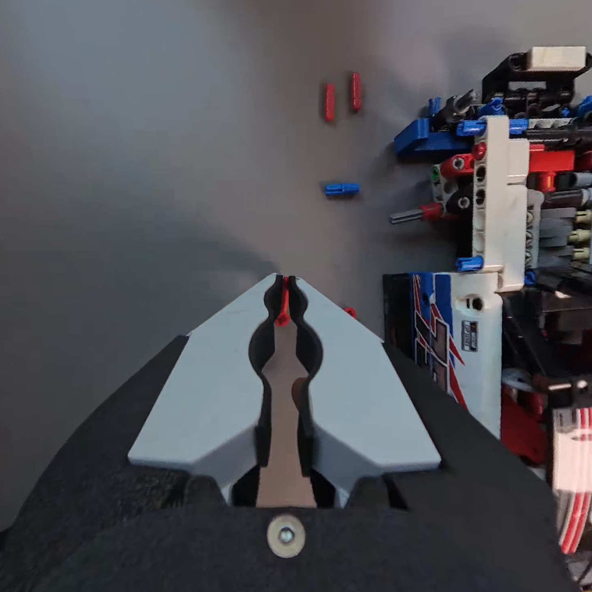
How far is it from the spot at (204,456) over to the spot at (37,323)? Use m. A rough figure will do. Leave out the unit.
Answer: 0.13
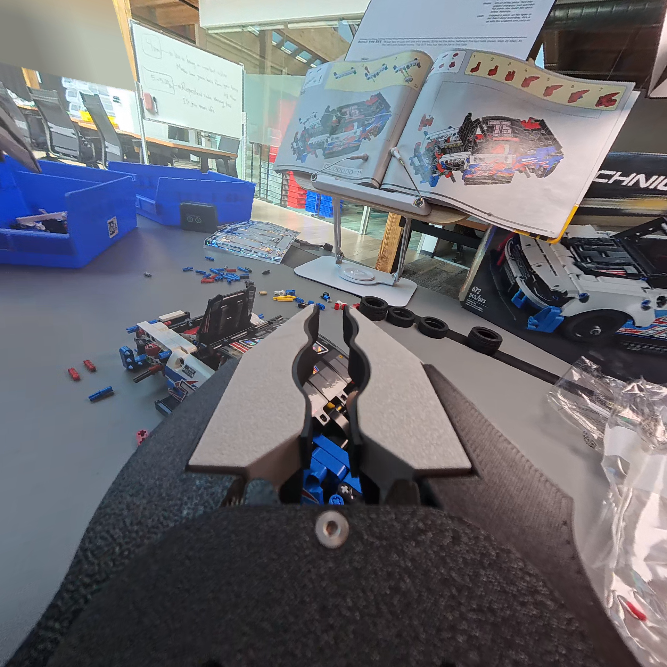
How far is it from the spot at (600,272) over to the spot at (269,389)? Use m. A rough figure will do. Leave out the unit.
Answer: 0.47
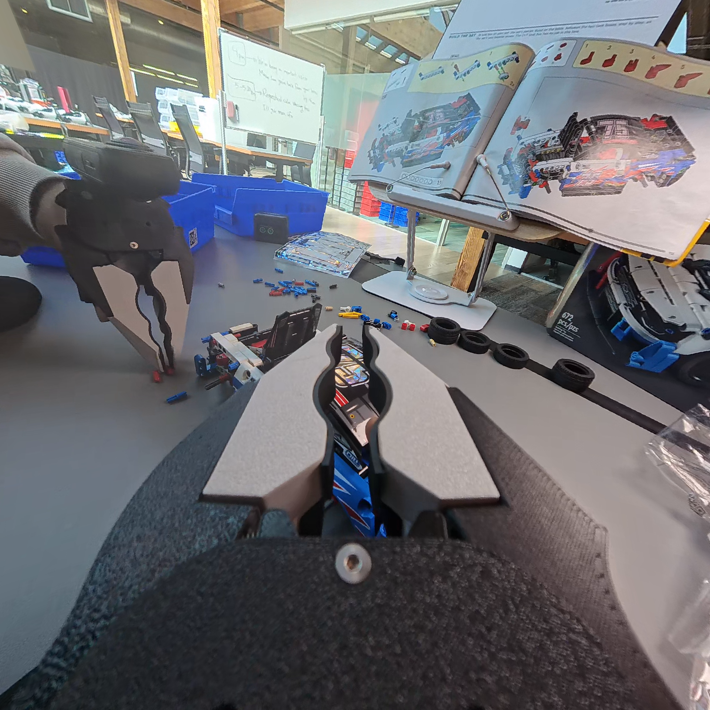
How far is it from the spot at (320,396) over to the spot at (172,174)? Use m. A rough figure will do. Leave out the unit.
Answer: 0.20
